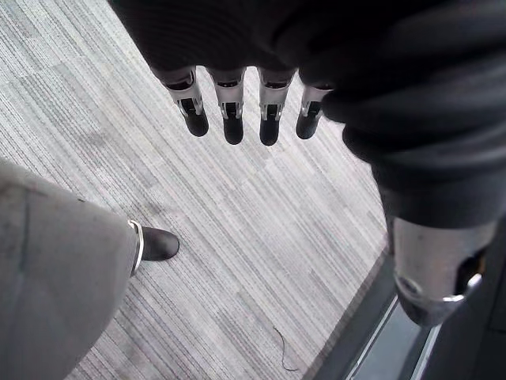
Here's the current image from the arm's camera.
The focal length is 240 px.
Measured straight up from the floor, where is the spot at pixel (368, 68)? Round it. It's 55cm up.
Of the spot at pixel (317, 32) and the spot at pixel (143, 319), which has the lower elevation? It's the spot at pixel (143, 319).
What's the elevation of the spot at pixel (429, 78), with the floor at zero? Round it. Its height is 56cm.
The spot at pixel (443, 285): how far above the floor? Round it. It's 53cm up.
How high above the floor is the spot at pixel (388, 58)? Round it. It's 55cm up.
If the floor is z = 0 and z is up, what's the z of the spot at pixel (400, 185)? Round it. It's 54cm up.
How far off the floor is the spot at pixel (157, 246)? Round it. It's 6cm up.
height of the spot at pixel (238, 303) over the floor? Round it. It's 0cm up.
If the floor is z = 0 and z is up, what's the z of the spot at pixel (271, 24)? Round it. It's 54cm up.
